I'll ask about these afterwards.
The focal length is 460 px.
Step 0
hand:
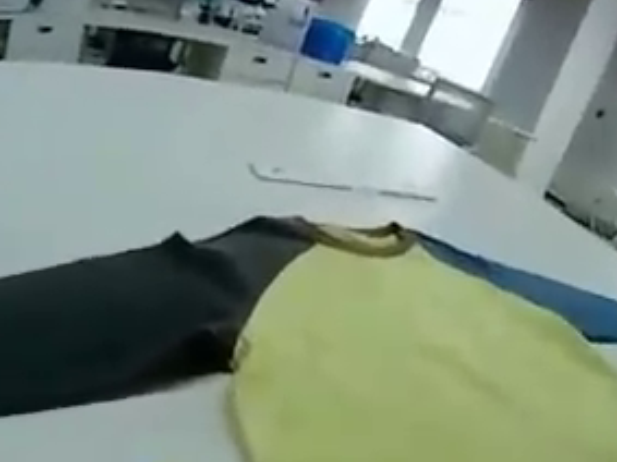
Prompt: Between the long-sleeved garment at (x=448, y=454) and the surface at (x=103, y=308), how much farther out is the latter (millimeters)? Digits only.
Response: 41

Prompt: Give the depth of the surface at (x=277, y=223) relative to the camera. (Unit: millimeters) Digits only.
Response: 429

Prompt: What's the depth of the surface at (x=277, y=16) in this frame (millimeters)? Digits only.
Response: 3106

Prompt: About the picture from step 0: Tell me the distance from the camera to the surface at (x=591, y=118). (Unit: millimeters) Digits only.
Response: 4545

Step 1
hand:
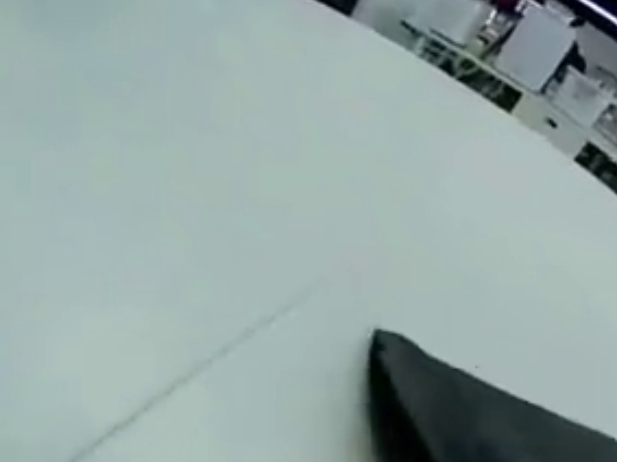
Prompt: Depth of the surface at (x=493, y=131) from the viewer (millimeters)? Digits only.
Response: 665

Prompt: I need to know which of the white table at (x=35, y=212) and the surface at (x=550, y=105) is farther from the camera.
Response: surface at (x=550, y=105)

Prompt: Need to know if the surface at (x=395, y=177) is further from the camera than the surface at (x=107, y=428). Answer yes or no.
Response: yes

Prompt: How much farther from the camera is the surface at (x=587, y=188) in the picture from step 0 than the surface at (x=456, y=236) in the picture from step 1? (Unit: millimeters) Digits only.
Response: 4289

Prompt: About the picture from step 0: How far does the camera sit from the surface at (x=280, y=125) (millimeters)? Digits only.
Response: 837

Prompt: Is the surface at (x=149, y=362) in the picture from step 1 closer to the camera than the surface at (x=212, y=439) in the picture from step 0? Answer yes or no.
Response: yes

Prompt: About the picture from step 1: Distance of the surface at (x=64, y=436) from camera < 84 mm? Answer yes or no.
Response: no

